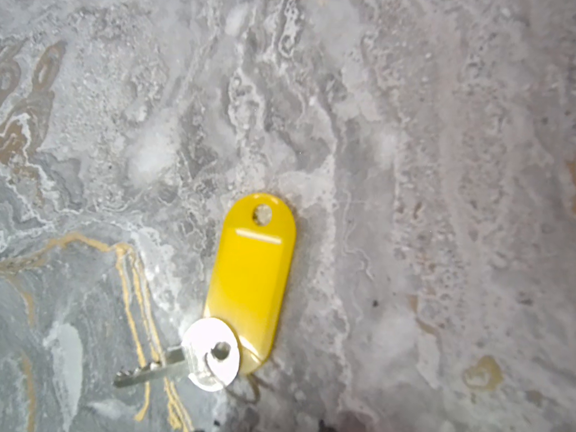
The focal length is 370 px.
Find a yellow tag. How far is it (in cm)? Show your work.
Pixel: (255, 249)
Edge pixels: (212, 274), (284, 290)
Span in the image = √((284 − 212)² + (290 − 274)²) = 74 px
Real span ≈ 2.1 cm
Distance = focal length × real span ÷ span in the image = 370 × 2.1 ÷ 74 = 10.5 cm
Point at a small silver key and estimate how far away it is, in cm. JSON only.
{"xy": [204, 357], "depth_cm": 10.7}
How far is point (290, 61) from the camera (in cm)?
11.4
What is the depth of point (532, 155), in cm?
9.4
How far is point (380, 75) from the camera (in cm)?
10.6
